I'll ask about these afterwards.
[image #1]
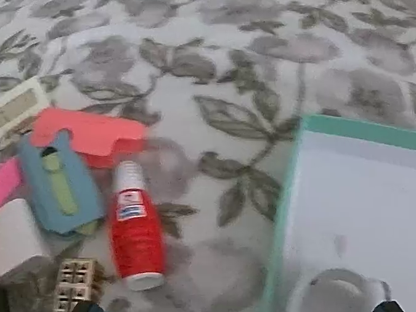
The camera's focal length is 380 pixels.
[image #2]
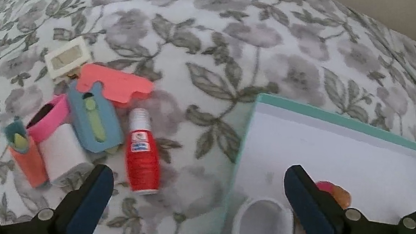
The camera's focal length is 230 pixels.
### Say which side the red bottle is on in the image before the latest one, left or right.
left

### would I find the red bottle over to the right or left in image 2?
left

